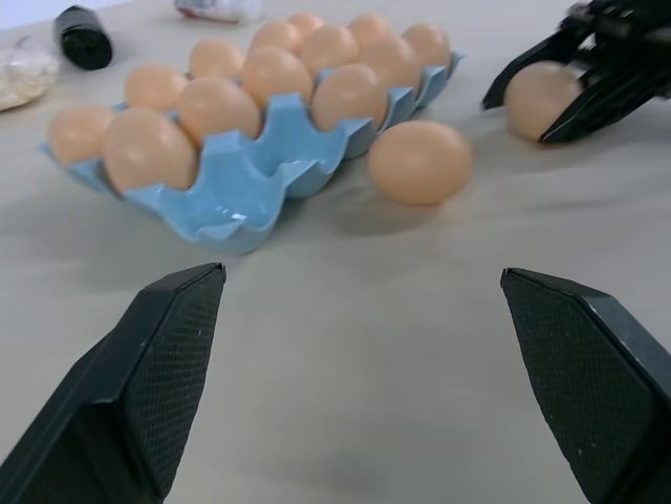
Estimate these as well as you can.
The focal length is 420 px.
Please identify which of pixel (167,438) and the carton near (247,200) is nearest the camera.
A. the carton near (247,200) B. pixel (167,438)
B
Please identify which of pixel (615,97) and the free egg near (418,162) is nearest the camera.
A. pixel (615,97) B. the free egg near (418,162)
B
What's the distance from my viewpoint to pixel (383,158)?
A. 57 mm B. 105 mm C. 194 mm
C
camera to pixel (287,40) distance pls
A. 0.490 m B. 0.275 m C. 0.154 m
B
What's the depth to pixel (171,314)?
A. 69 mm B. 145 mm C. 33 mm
A
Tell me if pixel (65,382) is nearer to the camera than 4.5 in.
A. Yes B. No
A
